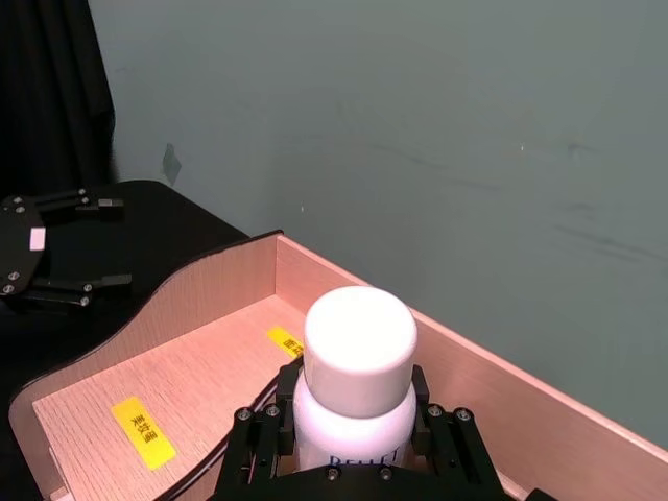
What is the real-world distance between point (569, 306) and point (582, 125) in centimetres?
13.8

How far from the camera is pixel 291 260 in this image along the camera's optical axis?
1.005 ft

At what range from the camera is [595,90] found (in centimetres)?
27.0

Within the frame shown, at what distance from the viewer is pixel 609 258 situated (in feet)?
0.966

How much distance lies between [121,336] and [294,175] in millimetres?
307

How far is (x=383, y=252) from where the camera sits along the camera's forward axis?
0.442 metres

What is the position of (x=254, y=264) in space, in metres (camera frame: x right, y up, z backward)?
(-0.057, -0.010, -0.307)

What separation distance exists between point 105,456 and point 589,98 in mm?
359

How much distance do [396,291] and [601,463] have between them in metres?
0.273

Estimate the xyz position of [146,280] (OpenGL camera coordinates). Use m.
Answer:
(-0.219, -0.035, -0.487)

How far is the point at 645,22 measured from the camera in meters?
0.244

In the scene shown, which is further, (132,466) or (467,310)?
(467,310)

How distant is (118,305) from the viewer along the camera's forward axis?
0.437m

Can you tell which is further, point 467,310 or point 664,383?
point 467,310

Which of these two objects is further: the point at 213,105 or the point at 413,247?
the point at 213,105

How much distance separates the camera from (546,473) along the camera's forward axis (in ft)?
0.674

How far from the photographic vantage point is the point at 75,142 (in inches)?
31.78

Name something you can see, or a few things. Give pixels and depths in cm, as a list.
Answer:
- cap [357, 344]: 11.7 cm
